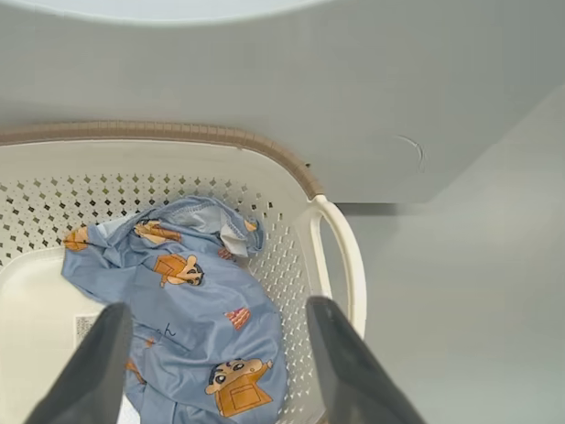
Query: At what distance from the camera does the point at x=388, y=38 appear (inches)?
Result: 10.9 in
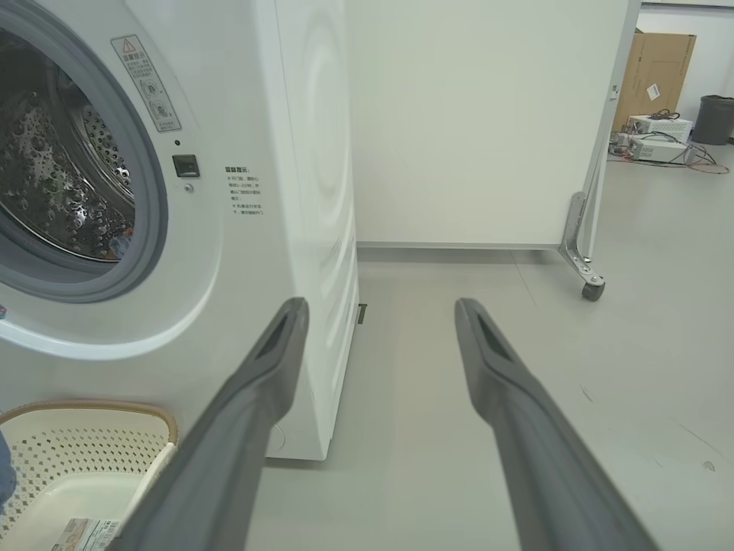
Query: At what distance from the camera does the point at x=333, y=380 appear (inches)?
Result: 24.2 in
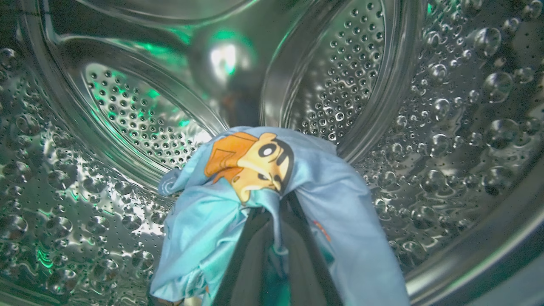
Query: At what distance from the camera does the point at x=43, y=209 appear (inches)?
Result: 8.7 in
